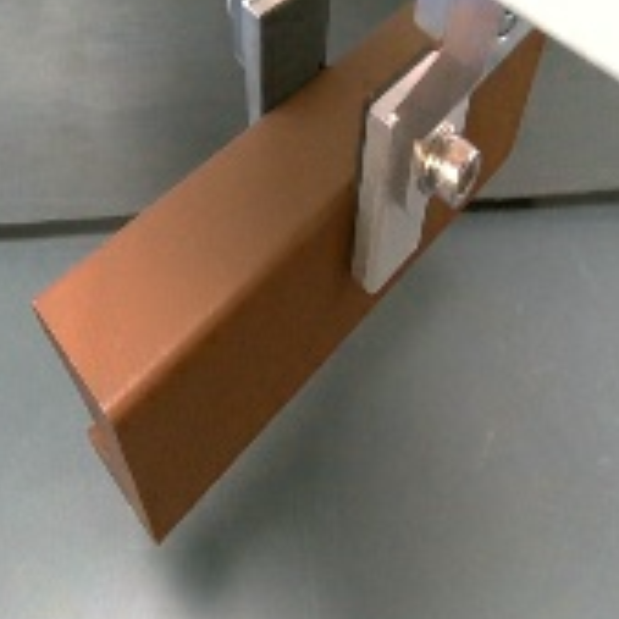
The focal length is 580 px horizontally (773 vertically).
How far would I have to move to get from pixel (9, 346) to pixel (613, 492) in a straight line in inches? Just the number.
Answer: 9.3
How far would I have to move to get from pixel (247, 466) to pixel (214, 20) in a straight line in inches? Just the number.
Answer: 5.6
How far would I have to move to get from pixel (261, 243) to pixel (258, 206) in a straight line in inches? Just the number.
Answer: 0.4
